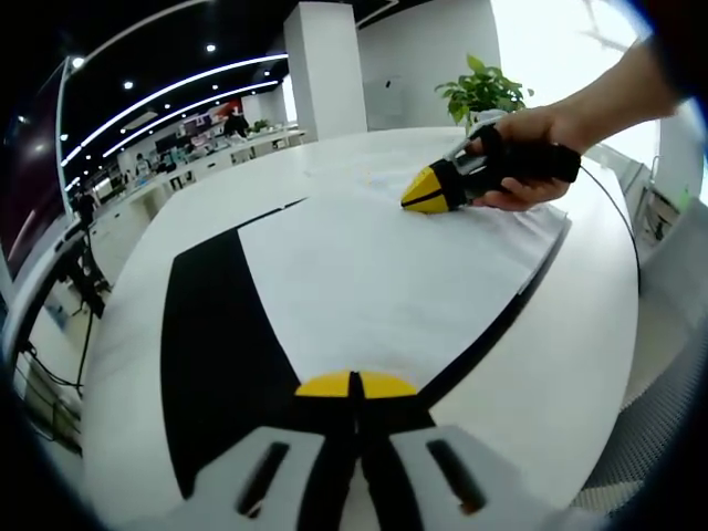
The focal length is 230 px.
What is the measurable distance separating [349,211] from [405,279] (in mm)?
135

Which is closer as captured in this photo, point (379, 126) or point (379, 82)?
point (379, 82)

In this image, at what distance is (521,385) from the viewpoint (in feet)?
0.32

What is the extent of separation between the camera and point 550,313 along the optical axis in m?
0.13

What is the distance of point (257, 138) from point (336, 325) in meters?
2.99

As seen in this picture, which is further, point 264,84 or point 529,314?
point 264,84

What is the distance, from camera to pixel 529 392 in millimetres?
92

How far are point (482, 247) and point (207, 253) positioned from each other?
315 mm

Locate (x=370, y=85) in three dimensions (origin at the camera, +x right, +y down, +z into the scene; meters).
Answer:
(0.216, -2.798, 2.834)

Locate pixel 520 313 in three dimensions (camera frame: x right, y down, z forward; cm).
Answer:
(12.1, 3.6, 13.8)

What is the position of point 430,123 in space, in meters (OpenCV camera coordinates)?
(0.953, -1.811, 2.462)

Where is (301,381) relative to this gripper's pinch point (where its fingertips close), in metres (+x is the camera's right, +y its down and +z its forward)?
(-0.035, 0.009, 0.006)

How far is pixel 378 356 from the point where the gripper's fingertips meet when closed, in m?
0.02

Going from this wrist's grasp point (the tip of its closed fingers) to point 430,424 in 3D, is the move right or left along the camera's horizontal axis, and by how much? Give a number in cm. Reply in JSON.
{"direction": "right", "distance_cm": 2.3}

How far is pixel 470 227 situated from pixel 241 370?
23.8 cm

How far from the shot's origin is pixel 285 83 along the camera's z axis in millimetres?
4819

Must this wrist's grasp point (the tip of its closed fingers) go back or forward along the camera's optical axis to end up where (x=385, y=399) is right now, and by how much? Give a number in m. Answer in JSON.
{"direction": "back", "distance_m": 0.033}

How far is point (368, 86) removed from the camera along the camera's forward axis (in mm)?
2855

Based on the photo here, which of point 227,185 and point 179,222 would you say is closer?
point 179,222

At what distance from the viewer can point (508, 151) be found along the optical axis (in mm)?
177

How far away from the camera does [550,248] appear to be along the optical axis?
17.6cm

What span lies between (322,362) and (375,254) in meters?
0.11

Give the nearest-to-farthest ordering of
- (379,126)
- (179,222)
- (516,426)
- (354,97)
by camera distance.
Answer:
(516,426) < (179,222) < (354,97) < (379,126)

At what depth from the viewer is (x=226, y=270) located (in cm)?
22.2

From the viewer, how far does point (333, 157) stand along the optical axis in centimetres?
58.4

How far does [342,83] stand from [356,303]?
10.093 feet

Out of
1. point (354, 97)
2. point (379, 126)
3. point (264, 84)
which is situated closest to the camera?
point (354, 97)
